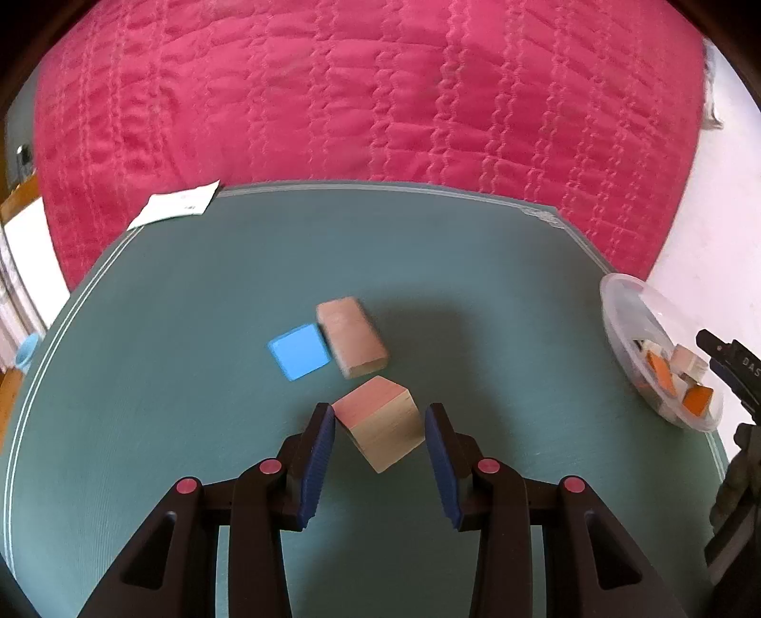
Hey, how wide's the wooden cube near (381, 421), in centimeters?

Approximately 3.1 centimeters.

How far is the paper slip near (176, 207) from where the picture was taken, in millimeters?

Around 337 millimeters.

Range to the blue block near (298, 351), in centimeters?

Depth: 17.7 centimeters.

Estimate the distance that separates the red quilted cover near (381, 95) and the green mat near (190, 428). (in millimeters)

~482 millimeters

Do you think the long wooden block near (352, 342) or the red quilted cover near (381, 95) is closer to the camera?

Should be the long wooden block.

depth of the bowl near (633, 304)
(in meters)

Its depth is about 0.280 meters.

